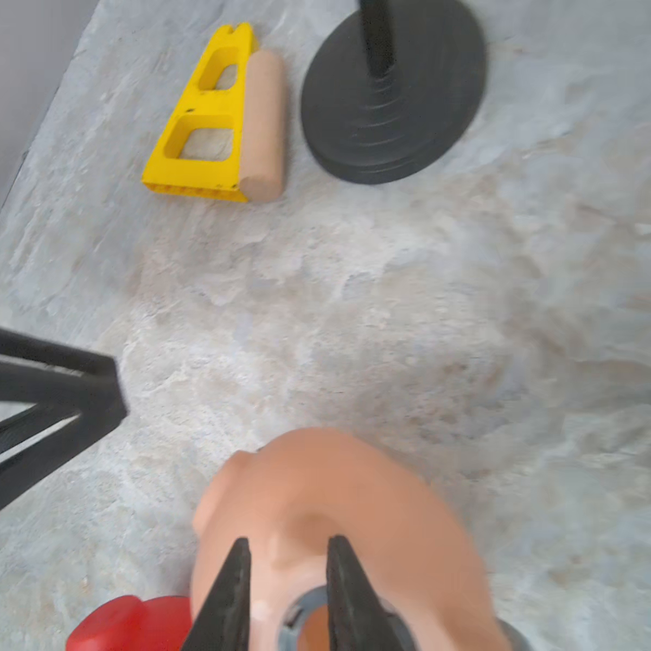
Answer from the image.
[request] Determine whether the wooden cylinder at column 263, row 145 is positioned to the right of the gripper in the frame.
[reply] No.
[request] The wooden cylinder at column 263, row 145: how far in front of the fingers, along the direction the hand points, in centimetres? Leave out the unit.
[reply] 21.3
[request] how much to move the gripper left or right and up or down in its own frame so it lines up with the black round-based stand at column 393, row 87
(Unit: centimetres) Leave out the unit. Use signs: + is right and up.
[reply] [+6.3, +12.0]
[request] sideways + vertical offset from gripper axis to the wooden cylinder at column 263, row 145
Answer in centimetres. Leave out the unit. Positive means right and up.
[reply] [-1.9, +9.0]
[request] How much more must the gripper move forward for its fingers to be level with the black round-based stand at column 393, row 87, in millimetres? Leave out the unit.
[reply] 206
